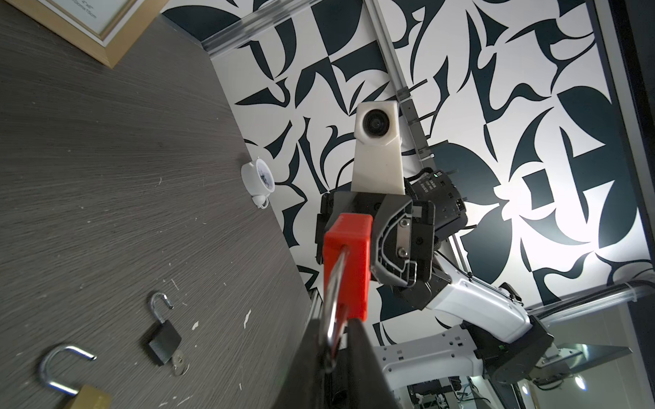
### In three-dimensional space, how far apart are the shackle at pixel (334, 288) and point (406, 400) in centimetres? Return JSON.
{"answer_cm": 146.2}

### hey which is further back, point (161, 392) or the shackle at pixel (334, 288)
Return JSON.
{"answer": "point (161, 392)"}

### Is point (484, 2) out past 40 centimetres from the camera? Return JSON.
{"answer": true}

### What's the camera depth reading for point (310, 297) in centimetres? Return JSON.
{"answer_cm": 75.5}

